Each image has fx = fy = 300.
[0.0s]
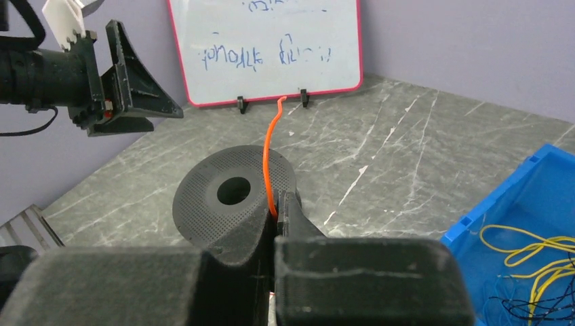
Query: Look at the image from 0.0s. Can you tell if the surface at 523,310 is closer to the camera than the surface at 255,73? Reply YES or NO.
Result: YES
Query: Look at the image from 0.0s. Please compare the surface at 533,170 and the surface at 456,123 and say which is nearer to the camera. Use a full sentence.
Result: The surface at 533,170 and the surface at 456,123 differ in depth, and the closer of them is the surface at 533,170.
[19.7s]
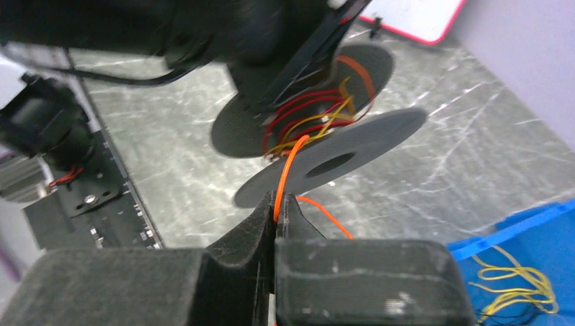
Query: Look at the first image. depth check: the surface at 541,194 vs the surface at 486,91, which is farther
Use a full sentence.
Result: Of the two, the surface at 541,194 and the surface at 486,91, the farther is the surface at 486,91.
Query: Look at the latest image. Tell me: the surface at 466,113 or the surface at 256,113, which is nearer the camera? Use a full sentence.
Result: Comparing the surface at 466,113 and the surface at 256,113, the smaller distance from the camera belongs to the surface at 256,113.
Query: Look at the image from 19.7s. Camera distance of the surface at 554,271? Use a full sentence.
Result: The surface at 554,271 lies at roughly 43.2 centimeters from the camera.
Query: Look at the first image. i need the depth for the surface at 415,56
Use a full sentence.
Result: The surface at 415,56 is at a depth of 64.3 centimeters.
